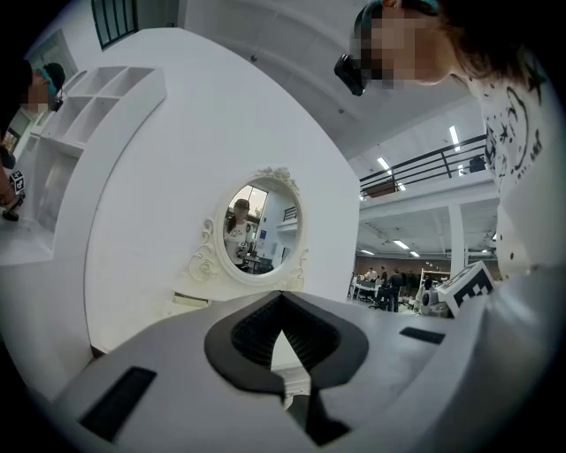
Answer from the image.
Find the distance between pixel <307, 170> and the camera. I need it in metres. 0.953 m
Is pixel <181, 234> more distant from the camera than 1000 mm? nope
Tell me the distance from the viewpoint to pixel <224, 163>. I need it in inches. 27.4 in
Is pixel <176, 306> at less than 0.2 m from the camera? nope
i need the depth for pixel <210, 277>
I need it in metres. 0.586 m
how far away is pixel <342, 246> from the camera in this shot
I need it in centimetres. 105.6 cm
